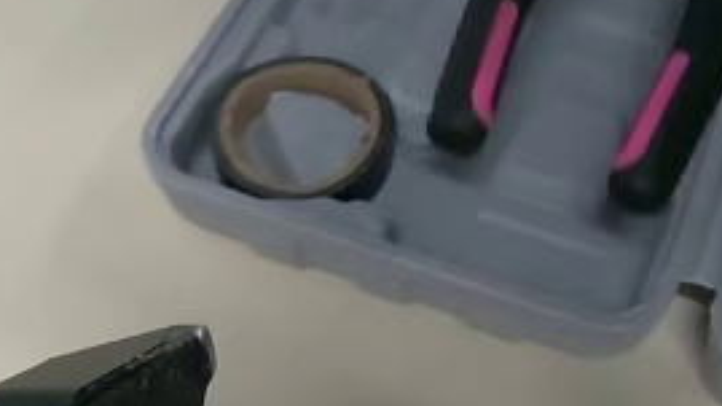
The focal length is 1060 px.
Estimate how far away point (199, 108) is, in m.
0.241
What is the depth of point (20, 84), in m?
0.254
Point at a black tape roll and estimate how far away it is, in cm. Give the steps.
Location: (326, 79)
Opposite edges: (219, 125), (396, 131)
Size in pixels = √((396 − 219)² + (131 − 125)²) = 177 px
Real size ≈ 4.0 cm
Distance = focal length × real size / size in pixels = 1060 × 4.0 / 177 = 24.0 cm
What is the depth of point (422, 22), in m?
0.265
